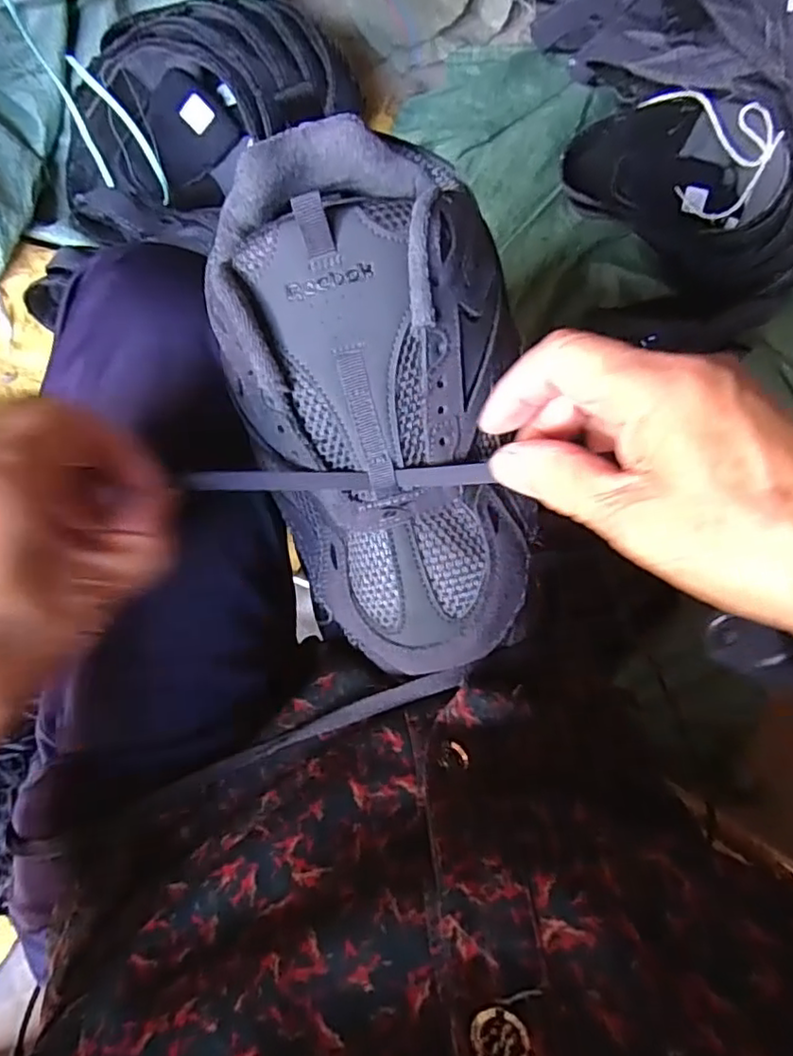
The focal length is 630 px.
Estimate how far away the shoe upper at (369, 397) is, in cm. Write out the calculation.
Opposite edges: (303, 123), (468, 664)
Physical size ~ 24.1 cm
Size in pixels = sqrt((468 - 303)**2 + (664 - 123)**2) = 566 px
Depth = focal length * physical size / size in pixels = 630 * 24.1 / 566 = 26.8 cm
